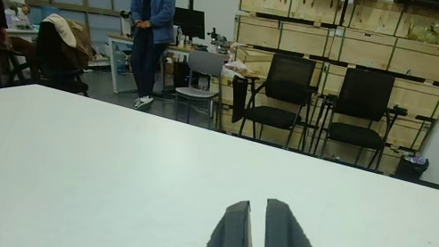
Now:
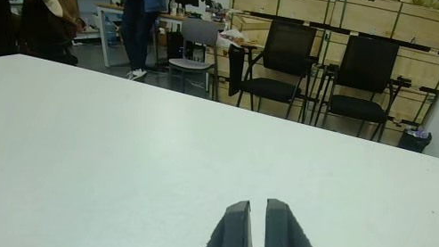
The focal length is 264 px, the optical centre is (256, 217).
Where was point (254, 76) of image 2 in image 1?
[256, 104]
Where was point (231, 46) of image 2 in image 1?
[235, 77]
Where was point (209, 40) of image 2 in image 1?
[214, 70]
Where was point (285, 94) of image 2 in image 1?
[286, 121]
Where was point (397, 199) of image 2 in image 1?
[396, 229]
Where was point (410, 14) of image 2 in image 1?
[405, 48]
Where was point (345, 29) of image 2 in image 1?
[343, 62]
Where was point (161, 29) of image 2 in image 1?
[168, 59]
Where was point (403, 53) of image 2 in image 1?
[399, 84]
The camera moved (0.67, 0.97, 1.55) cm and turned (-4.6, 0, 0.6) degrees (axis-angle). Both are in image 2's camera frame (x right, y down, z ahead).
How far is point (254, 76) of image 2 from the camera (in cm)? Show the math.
Match in image 1: (256, 104)
Lens distortion: small
With the camera's turn undone = (256, 104) rotated by (4.6, 0, -0.6) degrees = (255, 78)
Parallax in y = 78 − 76 = 2 px, too small to triangulate
Estimated depth ≈ 261.6 cm
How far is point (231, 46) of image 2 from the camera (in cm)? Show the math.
Match in image 1: (235, 77)
Lens distortion: small
With the camera's turn undone = (235, 77) rotated by (4.6, 0, -0.6) degrees = (232, 49)
Parallax in y = 49 − 46 = 3 px, too small to triangulate
Estimated depth ≈ 219.7 cm
